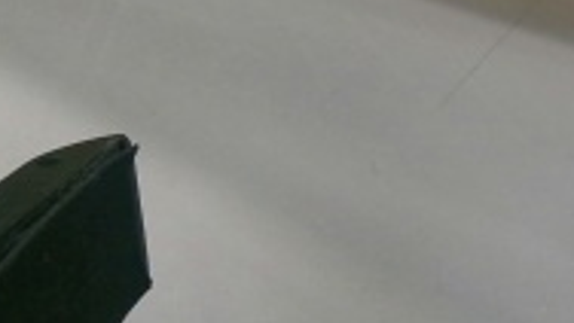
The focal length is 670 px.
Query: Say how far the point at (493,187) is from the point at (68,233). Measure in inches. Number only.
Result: 4.5
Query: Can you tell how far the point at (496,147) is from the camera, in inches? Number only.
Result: 6.8
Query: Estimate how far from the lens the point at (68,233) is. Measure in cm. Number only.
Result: 7.6
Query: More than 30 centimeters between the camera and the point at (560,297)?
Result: no
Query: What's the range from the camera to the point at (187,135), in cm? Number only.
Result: 19.8
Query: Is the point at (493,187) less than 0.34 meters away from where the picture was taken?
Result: yes
